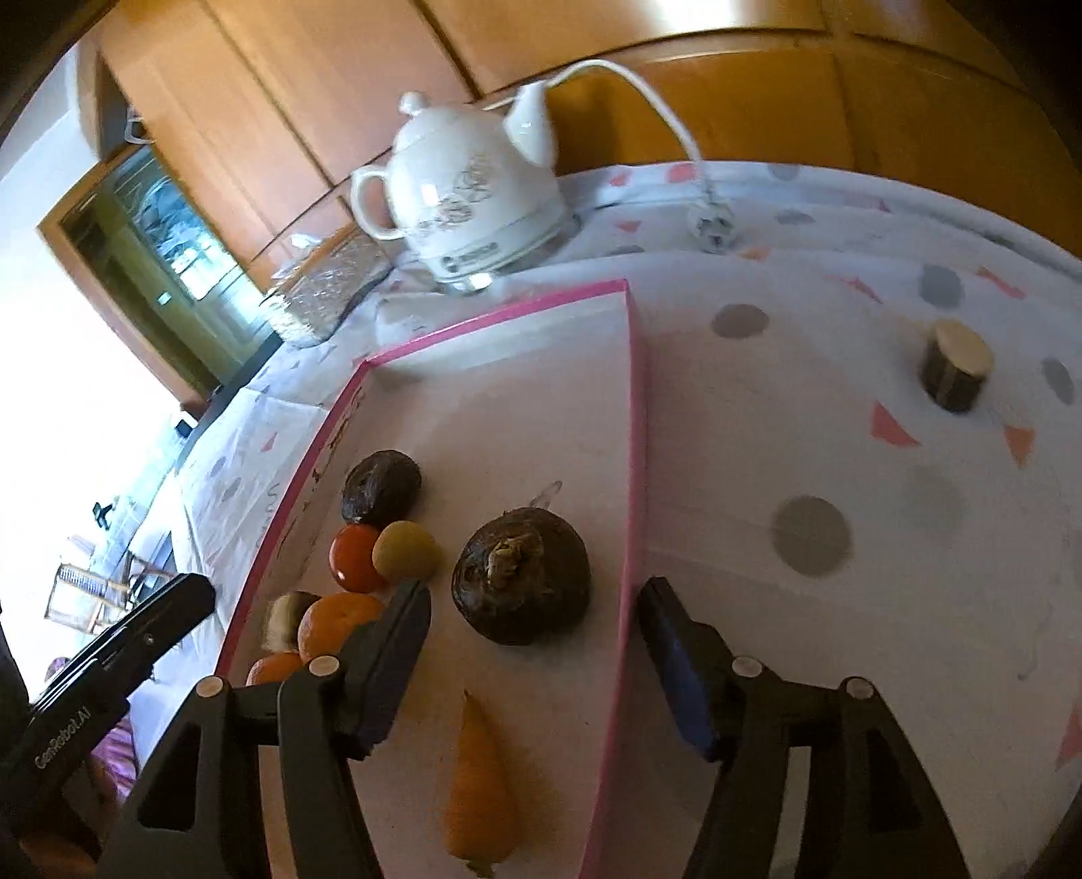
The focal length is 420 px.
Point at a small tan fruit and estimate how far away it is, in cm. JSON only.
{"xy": [405, 552], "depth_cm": 15.2}
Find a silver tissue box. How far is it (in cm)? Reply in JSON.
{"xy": [324, 290], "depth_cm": 45.4}
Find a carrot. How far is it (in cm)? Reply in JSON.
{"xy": [477, 792], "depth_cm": 9.4}
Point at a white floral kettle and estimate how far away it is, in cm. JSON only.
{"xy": [473, 197], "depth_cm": 27.3}
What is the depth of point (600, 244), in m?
0.30
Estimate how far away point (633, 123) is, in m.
0.28
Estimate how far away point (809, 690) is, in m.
0.07
